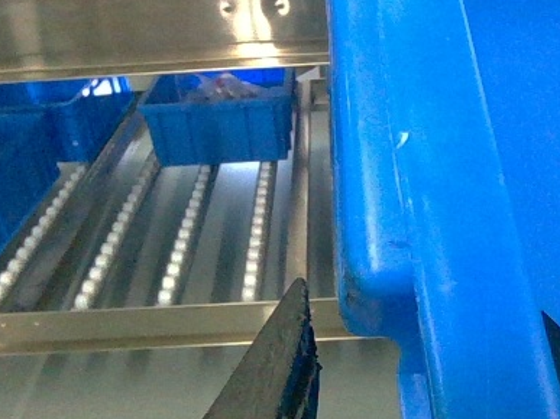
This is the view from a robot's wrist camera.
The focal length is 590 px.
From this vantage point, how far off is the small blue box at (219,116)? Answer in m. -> 1.314 meters
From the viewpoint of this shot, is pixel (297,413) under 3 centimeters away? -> No
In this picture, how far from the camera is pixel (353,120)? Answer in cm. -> 8.9 centimeters
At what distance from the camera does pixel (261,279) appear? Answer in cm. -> 108.5 centimeters
